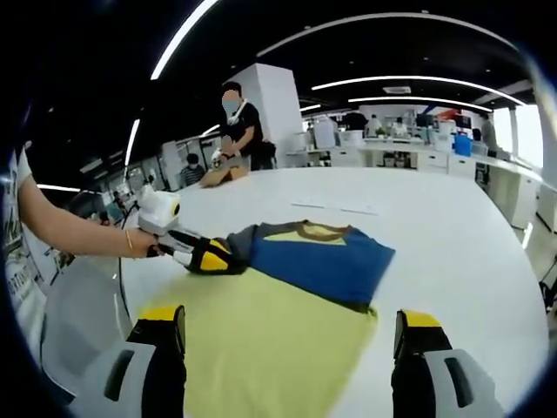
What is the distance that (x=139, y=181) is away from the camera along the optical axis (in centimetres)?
409.2

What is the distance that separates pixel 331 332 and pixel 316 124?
8.588 ft

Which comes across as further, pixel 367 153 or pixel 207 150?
pixel 207 150

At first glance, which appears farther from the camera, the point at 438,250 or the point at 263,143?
the point at 263,143

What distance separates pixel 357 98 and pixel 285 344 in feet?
23.038

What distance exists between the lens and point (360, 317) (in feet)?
0.675

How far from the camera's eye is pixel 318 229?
424mm

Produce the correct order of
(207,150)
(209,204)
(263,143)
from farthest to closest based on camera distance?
(207,150) > (263,143) > (209,204)

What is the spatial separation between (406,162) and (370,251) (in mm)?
4739

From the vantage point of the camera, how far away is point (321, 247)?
1.174 feet

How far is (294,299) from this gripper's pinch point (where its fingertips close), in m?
0.143

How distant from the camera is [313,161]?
120.52 inches

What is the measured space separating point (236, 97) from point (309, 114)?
474.5cm

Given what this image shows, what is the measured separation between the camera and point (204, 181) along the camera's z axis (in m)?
1.358

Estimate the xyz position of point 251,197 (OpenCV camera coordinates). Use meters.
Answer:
(-0.159, -0.124, 0.803)

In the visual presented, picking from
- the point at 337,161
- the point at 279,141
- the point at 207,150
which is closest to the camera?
the point at 337,161

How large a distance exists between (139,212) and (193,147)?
5975 mm

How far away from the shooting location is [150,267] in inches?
15.75

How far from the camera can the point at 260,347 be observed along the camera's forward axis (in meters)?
0.193

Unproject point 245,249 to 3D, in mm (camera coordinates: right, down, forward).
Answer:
(-89, 52, 383)

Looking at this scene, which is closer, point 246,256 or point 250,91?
point 246,256

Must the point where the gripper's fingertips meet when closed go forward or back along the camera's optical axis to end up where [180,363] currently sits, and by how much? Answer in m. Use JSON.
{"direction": "back", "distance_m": 0.072}

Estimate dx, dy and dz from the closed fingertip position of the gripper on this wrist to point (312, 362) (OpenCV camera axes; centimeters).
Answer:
(1.7, 9.9, 3.6)

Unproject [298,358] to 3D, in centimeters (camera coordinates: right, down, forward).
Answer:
(1.2, 15.3, 17.2)

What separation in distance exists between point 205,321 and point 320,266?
0.212 metres

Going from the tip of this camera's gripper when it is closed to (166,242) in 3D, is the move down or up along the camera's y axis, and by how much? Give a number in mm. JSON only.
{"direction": "up", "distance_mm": 26}

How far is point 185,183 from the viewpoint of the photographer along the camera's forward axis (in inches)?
94.87
